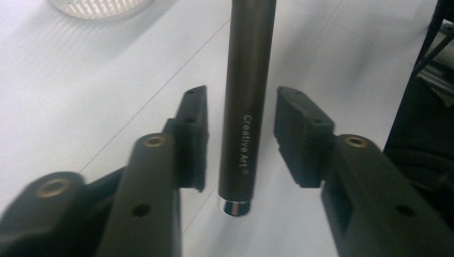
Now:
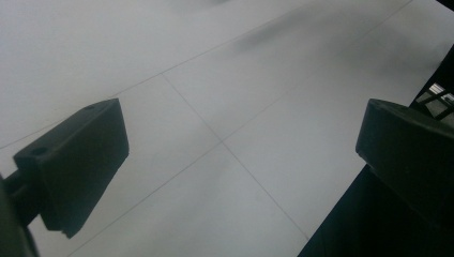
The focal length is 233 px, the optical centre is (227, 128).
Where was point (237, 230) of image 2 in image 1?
out of view
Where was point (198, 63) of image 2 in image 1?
[112, 153]
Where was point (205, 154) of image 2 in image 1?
out of view
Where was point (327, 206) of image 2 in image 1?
out of view
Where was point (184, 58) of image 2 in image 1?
[92, 152]
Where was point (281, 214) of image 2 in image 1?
out of view
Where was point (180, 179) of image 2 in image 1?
out of view
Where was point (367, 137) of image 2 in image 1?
on the gripper
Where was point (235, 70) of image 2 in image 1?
hidden
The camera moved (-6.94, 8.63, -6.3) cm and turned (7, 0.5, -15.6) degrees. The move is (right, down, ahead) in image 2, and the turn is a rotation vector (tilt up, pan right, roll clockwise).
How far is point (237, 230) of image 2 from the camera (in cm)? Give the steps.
In image 1: out of view, so can't triangulate
Depth by eye ≈ 17.8 cm
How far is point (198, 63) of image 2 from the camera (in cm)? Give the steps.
In image 1: (112, 153)
Lens distortion: small
With the camera's turn undone = (112, 153) rotated by (-7, -0.5, 15.6) degrees = (102, 149)
Parallax in x = 102 - 198 = -96 px
Pixels from centre = 102 - 227 = -125 px
Depth = (focal length * move right - pixels from centre * move ahead) / parallax = (233 * (-6.94) - (-125) * (-6.3)) / (-96) = (-1617.02 - 787.5) / (-96) = -2404.52 / (-96) = 25.0 cm
